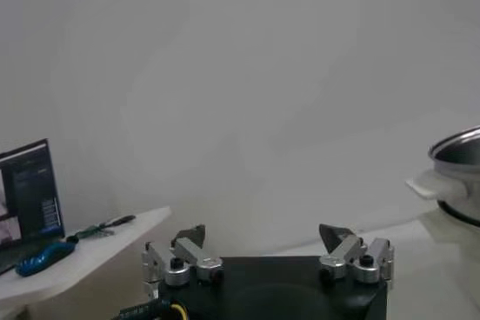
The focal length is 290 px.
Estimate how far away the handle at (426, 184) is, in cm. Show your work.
Actual size ≈ 7.5 cm
Edge pixels: (405, 183), (465, 186)
Size in pixels = √((465 − 405)² + (186 − 183)²) = 60 px
Distance from the camera = focal length × actual size / size in pixels = 290 × 7.5 / 60 = 36.2 cm
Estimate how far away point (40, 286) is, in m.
0.395
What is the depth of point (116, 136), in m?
0.809
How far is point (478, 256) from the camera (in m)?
0.343
